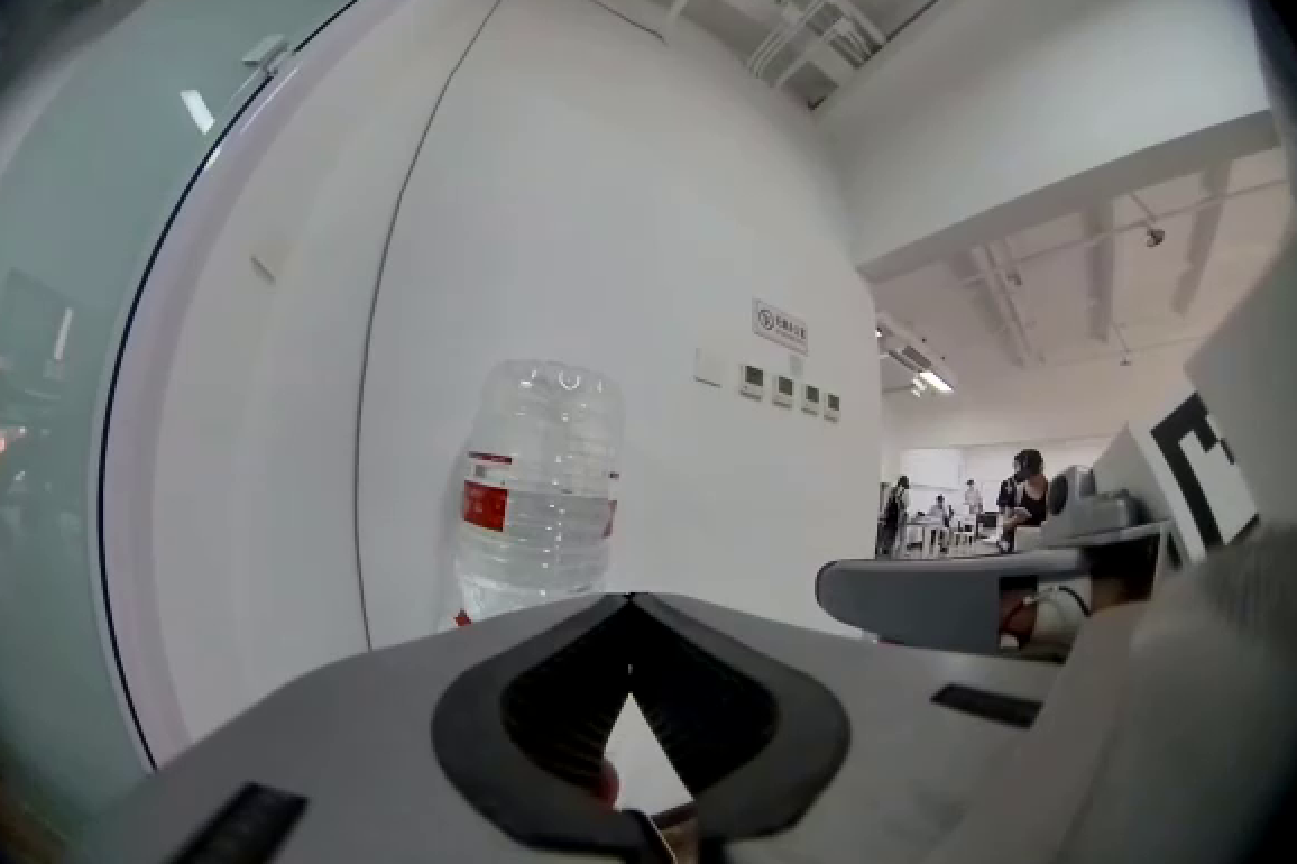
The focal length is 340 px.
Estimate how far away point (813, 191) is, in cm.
130.2
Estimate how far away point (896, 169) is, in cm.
118.1
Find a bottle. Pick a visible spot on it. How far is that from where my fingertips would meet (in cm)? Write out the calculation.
Where the fingertips would meet: at (652, 575), depth ~ 11.0 cm
Bottle: at (539, 485), depth ~ 45.4 cm
Ahead = object depth - fingertip depth = 45.4 - 11.0 = 34.4 cm
Right of the fingertips ~ -13.1 cm
Down from the fingertips ~ 3.8 cm
Straight-line distance = sqrt(ahead**2 + right**2 + down**2) = sqrt(34.4**2 + (-13.1)**2 + 3.8**2) = 37.0 cm
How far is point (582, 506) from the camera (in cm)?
47.7
